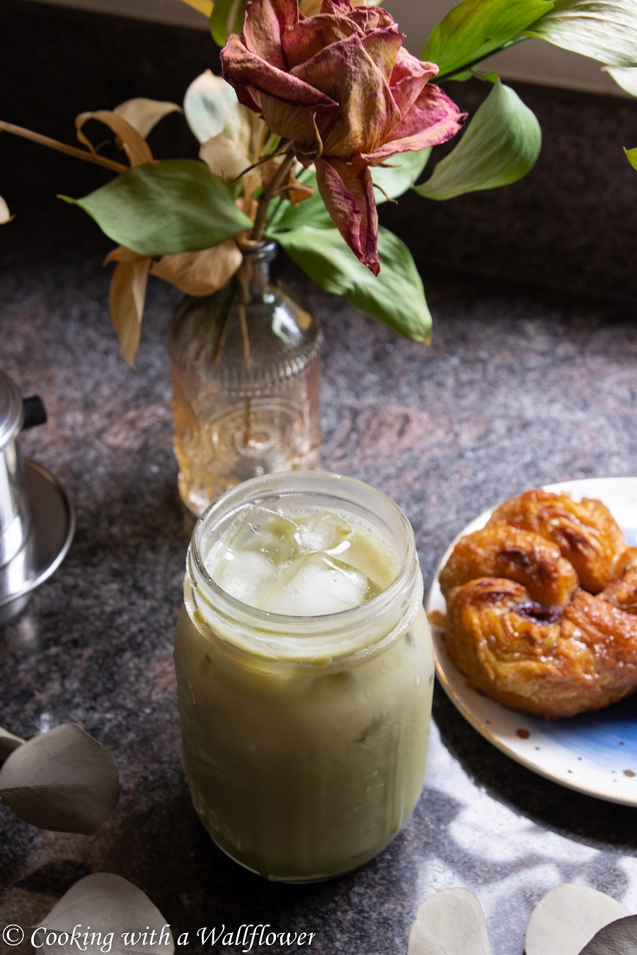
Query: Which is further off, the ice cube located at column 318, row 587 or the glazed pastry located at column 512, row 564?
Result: The glazed pastry, I'd say.
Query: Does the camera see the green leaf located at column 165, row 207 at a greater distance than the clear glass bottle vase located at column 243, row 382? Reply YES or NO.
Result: NO
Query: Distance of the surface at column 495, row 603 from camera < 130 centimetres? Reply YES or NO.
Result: YES
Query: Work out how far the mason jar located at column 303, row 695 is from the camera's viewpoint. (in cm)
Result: Looks like 45.6 centimetres.
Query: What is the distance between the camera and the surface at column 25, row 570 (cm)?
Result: The camera is 61.4 centimetres from the surface at column 25, row 570.
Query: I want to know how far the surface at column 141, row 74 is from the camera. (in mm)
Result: That's 827 millimetres.
